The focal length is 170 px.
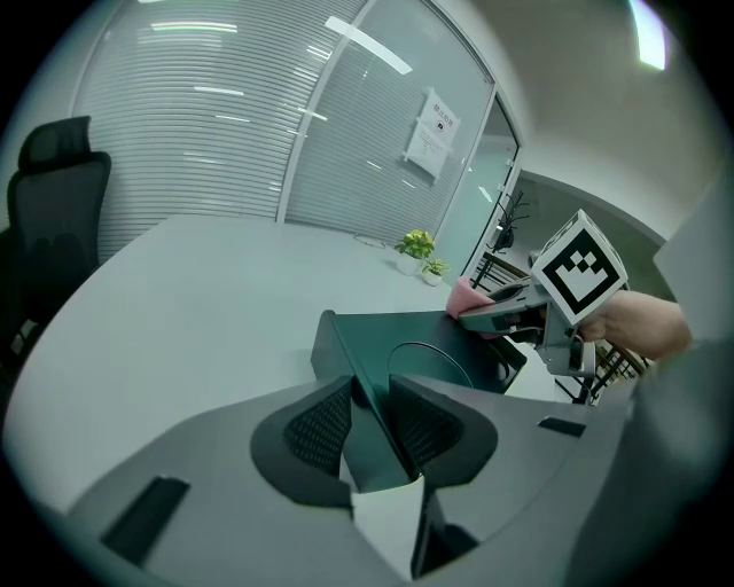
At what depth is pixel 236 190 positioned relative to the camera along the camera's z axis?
0.517m

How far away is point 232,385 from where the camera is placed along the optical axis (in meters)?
0.123

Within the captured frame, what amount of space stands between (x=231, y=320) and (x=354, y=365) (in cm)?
17.9

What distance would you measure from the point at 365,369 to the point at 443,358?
81 mm

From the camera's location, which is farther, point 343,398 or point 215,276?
point 215,276

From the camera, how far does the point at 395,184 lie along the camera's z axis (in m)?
0.858

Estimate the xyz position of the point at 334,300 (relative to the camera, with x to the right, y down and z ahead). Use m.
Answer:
(-0.060, 0.017, 0.300)

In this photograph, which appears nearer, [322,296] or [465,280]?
[465,280]

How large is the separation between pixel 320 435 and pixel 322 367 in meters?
0.080

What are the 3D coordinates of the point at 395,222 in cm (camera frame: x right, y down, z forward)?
(16.2, -41.9, 101.0)

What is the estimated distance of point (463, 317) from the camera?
0.210 m

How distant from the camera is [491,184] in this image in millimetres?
1375

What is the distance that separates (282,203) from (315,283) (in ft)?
1.738

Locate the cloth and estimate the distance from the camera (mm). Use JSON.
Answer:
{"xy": [465, 299], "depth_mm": 211}

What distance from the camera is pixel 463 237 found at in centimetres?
161.8

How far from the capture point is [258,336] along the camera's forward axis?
0.181 m

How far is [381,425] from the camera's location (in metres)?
0.093
